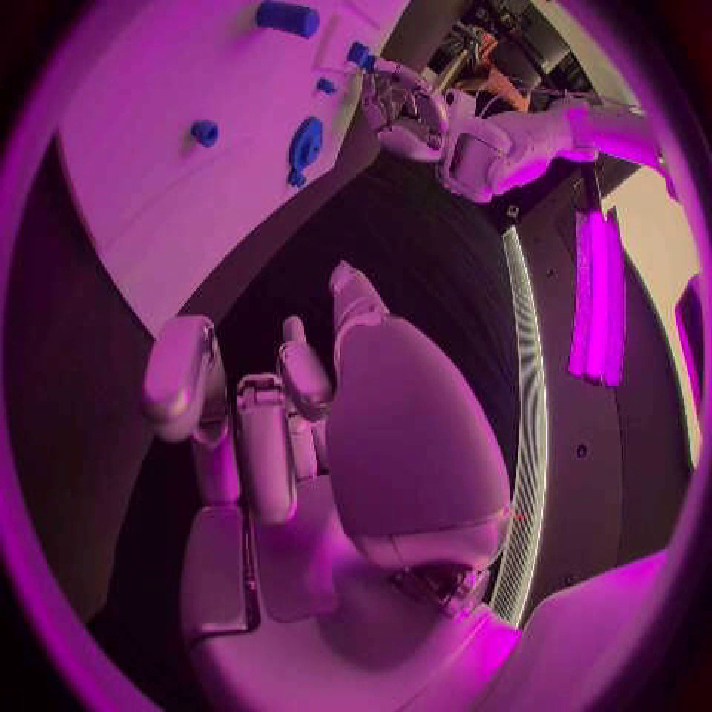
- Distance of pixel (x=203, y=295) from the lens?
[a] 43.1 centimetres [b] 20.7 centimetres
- b
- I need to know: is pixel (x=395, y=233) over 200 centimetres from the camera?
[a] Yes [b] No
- b
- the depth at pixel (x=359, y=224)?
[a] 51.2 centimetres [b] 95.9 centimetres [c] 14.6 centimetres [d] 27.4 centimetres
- b
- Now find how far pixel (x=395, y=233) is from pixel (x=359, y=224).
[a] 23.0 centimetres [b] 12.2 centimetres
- a
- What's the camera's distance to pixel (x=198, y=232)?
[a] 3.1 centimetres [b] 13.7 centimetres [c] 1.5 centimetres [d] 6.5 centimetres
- b
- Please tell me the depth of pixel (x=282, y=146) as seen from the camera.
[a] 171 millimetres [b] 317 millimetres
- a
